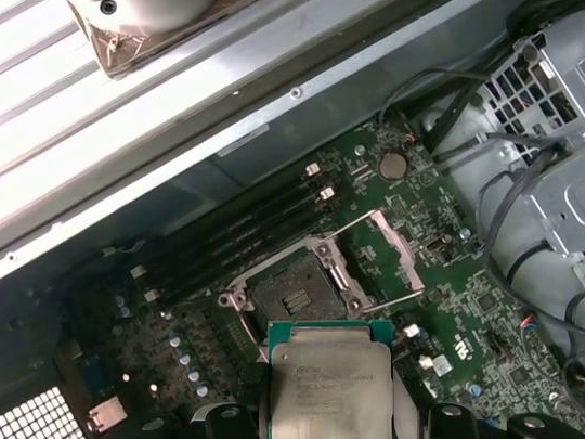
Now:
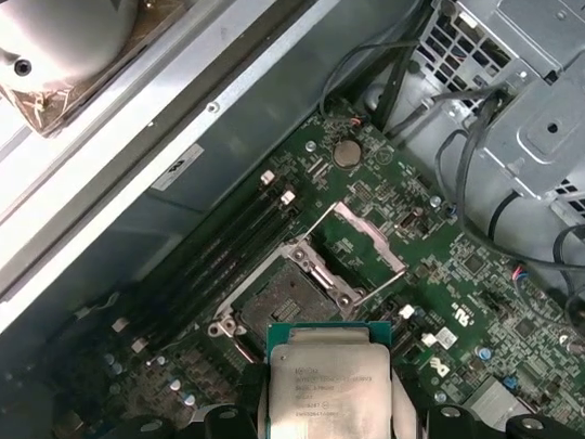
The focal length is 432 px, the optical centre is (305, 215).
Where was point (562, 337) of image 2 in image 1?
[553, 394]
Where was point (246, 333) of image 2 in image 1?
[253, 310]
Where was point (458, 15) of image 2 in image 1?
[538, 63]
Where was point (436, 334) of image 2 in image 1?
[433, 359]
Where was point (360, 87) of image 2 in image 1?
[419, 106]
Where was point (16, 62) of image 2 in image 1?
[104, 0]
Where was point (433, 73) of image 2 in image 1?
[494, 110]
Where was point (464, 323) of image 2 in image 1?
[462, 356]
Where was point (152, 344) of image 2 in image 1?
[163, 297]
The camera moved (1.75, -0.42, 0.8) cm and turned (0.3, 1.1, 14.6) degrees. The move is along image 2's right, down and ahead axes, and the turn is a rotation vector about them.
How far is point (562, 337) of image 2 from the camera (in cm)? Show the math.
Same point in image 1: (553, 394)
Lens distortion: small
Corrected for the turn = (553, 394) rotated by (-0.3, -1.1, -14.6) degrees = (579, 328)
Parallax in x = 579 − 562 = 17 px
Pixels from centre = 579 − 305 = 274 px
Depth = (focal length × move right − pixels from centre × move ahead) / parallax = (432 × 1.75 − 274 × 0.8) / 17 = (756 − 219.2) / 17 = 536.8 / 17 = 31.6 cm
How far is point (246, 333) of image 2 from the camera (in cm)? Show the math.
Same point in image 1: (253, 310)
Lens distortion: small
Corrected for the turn = (253, 310) rotated by (-0.3, -1.1, -14.6) degrees = (271, 324)
Parallax in x = 271 − 246 = 25 px
Pixels from centre = 271 − 305 = -34 px
Depth = (focal length × move right − pixels from centre × move ahead) / parallax = (432 × 1.75 − (-34) × 0.8) / 25 = (756 − (-27.2)) / 25 = 783.2 / 25 = 31.3 cm
